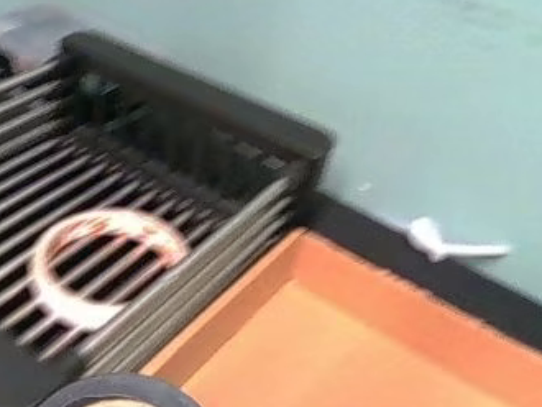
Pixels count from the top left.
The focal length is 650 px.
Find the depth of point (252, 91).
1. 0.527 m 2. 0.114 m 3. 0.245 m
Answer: 1. 0.527 m
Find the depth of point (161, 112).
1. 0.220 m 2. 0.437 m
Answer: 2. 0.437 m
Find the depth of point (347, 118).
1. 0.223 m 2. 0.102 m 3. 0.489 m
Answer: 3. 0.489 m
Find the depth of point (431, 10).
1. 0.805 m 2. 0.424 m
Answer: 2. 0.424 m
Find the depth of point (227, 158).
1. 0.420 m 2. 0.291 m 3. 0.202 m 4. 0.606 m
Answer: 1. 0.420 m
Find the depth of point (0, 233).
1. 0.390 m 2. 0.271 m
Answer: 1. 0.390 m
